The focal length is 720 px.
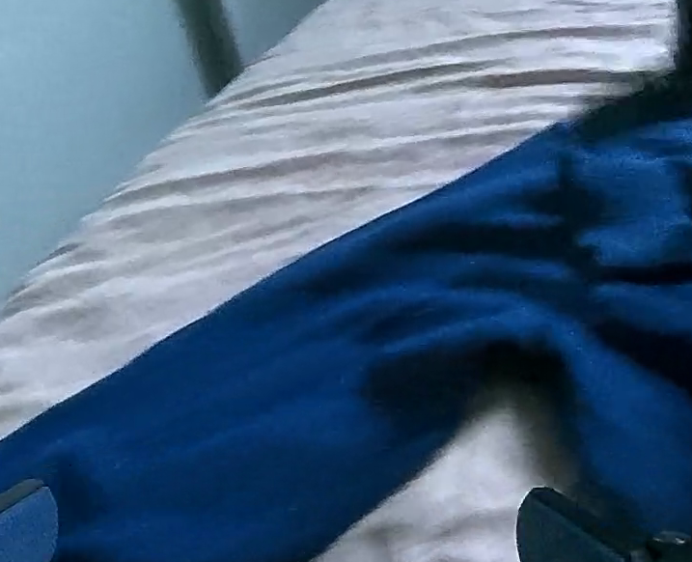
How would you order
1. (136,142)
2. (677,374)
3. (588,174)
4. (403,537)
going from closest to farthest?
(403,537) → (677,374) → (588,174) → (136,142)

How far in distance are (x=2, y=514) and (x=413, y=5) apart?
1.650 feet

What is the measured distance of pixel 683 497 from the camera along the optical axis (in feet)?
0.59

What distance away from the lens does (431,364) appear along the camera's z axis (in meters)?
0.23

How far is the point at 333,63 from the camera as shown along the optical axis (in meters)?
0.44

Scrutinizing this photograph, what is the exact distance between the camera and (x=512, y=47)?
1.347 ft

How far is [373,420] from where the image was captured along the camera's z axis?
225 millimetres

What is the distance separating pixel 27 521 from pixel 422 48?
38.5cm

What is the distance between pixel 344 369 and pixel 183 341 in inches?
2.40

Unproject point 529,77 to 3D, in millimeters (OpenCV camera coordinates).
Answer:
(101, -111, 373)

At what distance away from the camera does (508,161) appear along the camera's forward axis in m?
0.31

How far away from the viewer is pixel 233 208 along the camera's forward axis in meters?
0.31

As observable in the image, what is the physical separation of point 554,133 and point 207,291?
17.8 centimetres

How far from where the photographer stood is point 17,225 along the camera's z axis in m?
0.70

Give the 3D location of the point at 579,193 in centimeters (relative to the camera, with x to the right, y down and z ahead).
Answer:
(10.2, -3.9, 30.1)

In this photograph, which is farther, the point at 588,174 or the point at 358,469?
the point at 588,174

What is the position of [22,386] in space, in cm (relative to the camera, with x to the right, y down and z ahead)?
(-11.9, 3.8, 24.3)

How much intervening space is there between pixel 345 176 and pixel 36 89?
0.54m

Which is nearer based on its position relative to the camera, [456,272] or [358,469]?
[358,469]

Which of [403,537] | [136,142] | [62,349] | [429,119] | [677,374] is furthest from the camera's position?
[136,142]

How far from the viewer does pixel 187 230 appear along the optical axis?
30.5cm

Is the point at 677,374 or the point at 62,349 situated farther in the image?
the point at 62,349

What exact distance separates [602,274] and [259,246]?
13.5 cm
